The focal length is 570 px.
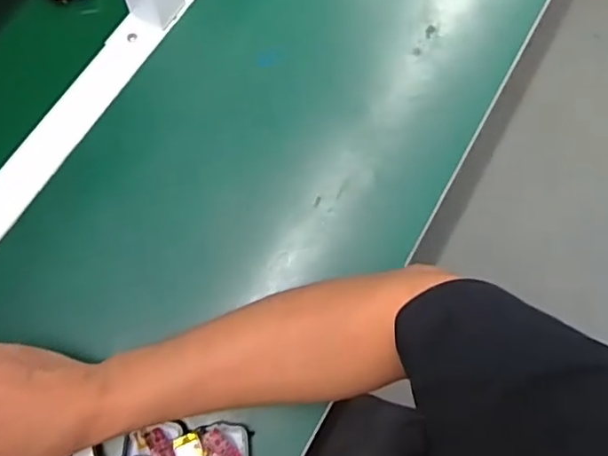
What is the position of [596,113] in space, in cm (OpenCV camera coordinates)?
(59.9, -23.6, 116.2)

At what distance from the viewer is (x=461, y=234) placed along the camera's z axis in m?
1.259

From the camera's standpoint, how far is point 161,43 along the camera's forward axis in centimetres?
52.5

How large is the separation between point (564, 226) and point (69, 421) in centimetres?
110.3

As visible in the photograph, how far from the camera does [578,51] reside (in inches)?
58.03

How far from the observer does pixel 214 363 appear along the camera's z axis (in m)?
0.393

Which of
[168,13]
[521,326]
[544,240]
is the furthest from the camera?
[544,240]

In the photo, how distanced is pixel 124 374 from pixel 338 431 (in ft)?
1.053

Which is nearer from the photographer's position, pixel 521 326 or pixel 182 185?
pixel 521 326

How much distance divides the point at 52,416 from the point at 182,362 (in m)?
0.085

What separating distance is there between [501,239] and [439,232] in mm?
135

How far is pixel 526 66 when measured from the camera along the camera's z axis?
1.280m

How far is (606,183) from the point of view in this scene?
1.170m

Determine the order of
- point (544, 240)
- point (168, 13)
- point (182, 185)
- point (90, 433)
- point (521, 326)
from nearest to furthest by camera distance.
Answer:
point (521, 326) → point (90, 433) → point (168, 13) → point (182, 185) → point (544, 240)

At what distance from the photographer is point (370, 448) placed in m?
0.590

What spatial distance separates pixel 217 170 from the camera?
587mm

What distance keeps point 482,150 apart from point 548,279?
1.010 feet

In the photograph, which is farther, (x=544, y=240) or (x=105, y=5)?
(x=544, y=240)

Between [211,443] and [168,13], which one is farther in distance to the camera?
[168,13]

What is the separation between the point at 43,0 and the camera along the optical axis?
53.1 centimetres

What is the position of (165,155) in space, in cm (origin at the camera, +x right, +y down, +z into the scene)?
(-13.5, -7.1, 54.9)

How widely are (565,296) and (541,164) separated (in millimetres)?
282

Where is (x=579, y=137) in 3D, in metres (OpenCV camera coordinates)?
(0.570, -0.190, 1.179)
